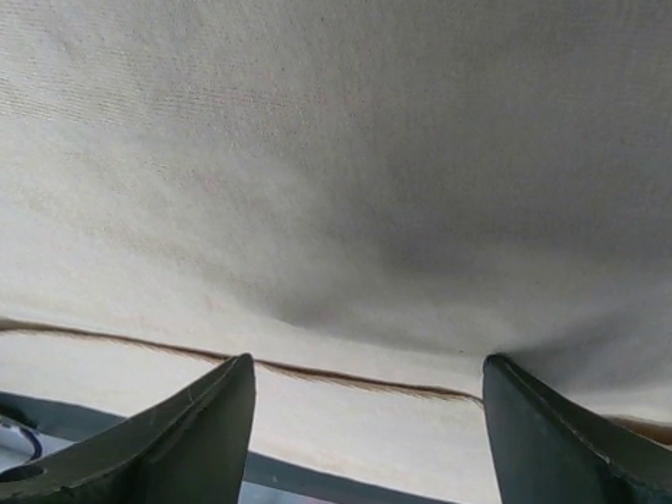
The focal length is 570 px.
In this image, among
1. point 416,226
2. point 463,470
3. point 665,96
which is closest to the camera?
point 665,96

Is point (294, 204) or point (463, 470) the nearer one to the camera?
point (294, 204)

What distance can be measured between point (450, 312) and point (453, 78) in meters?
0.07

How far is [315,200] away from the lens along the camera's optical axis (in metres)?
0.11

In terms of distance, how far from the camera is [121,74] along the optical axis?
98 millimetres

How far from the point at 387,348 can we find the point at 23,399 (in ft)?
1.24

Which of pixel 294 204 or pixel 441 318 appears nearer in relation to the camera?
pixel 294 204

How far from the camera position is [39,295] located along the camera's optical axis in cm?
21.3

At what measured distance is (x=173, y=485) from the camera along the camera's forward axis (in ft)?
0.29

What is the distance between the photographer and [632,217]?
88mm

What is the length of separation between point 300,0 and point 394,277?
66 millimetres

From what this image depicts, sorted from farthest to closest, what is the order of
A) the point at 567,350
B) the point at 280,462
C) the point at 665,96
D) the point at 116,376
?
1. the point at 280,462
2. the point at 116,376
3. the point at 567,350
4. the point at 665,96

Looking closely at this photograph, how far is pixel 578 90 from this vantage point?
0.07 meters

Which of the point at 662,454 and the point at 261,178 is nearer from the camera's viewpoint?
the point at 662,454

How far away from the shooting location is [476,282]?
4.61 inches

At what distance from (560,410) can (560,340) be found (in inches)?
1.28

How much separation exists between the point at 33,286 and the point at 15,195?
0.225ft

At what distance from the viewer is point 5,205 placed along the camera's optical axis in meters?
0.15

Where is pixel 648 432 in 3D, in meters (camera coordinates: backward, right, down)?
(-0.155, 0.091, 0.052)

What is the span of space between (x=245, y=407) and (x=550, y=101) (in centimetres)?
9.7

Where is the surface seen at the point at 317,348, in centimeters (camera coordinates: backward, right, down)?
(-17.5, -0.5, 3.0)

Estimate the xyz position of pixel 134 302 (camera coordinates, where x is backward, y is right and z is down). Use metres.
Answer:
(-0.188, -0.065, 0.017)

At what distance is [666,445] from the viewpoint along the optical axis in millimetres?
158
